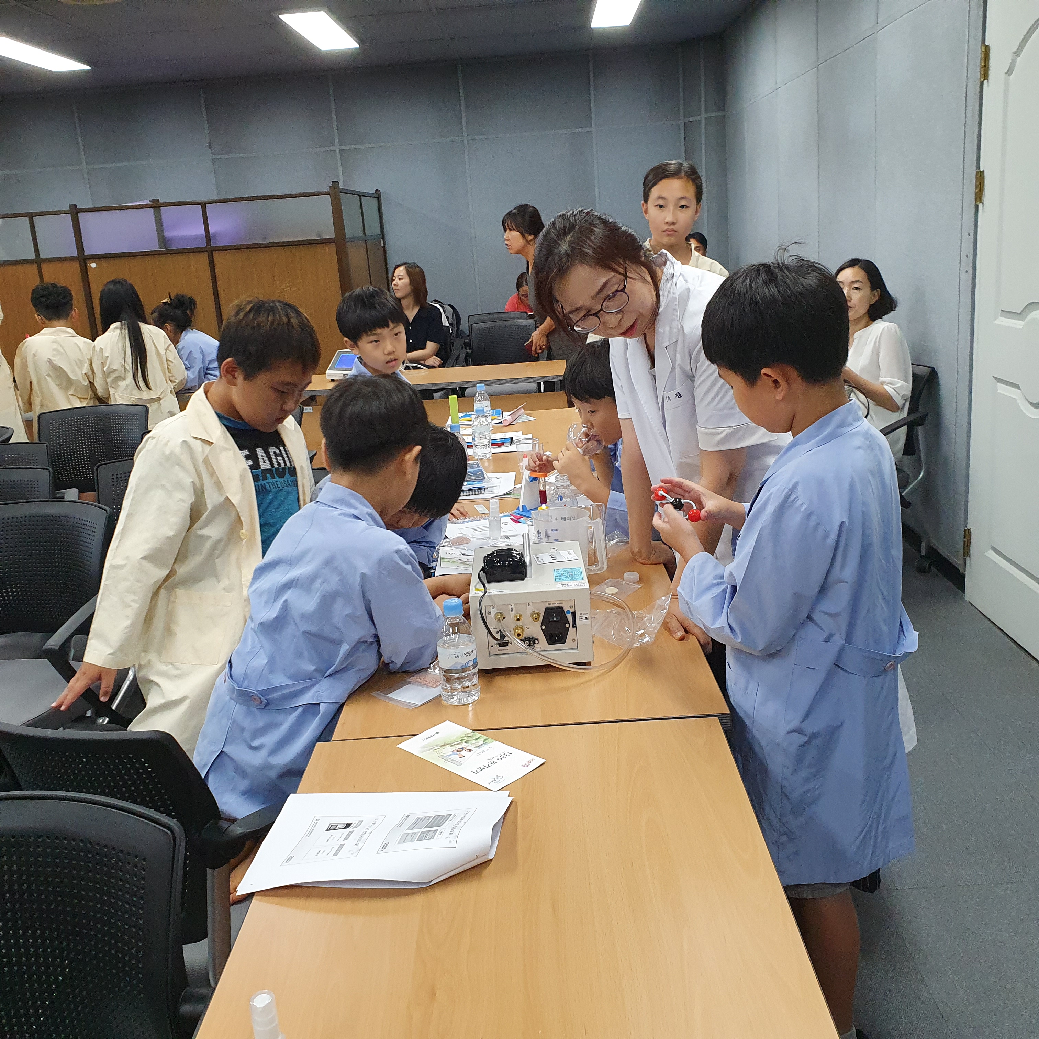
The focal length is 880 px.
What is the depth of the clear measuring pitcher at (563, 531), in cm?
204.3
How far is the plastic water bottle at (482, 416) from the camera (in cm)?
396.1
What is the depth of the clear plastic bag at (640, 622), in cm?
185.8
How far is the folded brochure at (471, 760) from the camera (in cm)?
139.9
